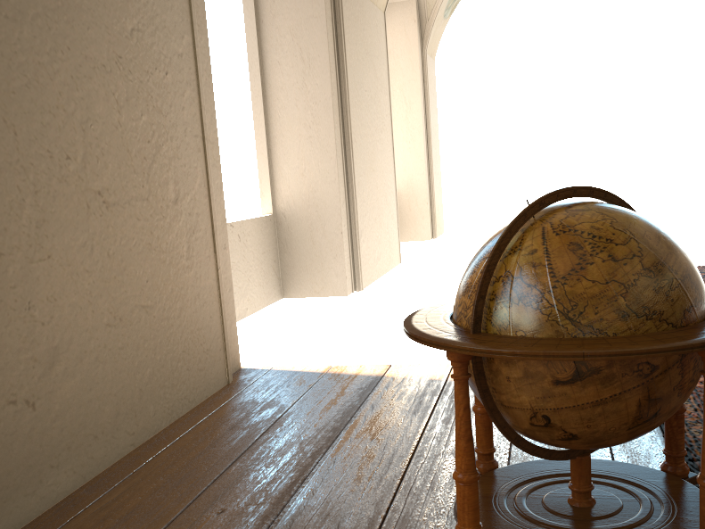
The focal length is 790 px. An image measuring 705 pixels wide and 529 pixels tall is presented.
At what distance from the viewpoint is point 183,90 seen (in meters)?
5.72

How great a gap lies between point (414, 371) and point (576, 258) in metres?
3.71

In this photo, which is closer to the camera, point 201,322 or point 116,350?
point 116,350

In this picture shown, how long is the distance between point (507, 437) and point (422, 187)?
605 inches

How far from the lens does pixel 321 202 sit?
1036 cm

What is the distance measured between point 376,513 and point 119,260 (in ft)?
7.30

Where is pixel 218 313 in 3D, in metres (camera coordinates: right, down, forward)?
(-1.04, 0.38, 6.11)

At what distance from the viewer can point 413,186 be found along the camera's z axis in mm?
17973

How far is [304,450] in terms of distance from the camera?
14.9ft

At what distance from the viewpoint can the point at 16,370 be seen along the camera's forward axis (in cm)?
375

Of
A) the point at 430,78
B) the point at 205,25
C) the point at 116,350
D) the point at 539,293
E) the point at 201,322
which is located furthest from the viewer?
the point at 430,78

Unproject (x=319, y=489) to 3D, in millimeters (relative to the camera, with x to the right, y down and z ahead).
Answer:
(-166, 1131, 3927)

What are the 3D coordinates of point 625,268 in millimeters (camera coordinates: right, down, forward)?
(869, 15, 2535)

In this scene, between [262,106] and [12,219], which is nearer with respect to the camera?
[12,219]

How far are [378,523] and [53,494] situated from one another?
171 cm

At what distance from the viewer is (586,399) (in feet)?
8.34

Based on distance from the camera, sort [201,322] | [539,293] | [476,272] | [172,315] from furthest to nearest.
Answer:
[201,322] → [172,315] → [476,272] → [539,293]

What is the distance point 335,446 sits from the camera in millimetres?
4554

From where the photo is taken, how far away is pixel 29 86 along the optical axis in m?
4.00

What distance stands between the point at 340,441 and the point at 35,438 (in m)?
1.71

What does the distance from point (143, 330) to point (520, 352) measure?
10.4 feet

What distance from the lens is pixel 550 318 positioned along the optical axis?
253 cm

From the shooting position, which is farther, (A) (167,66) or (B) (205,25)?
(B) (205,25)
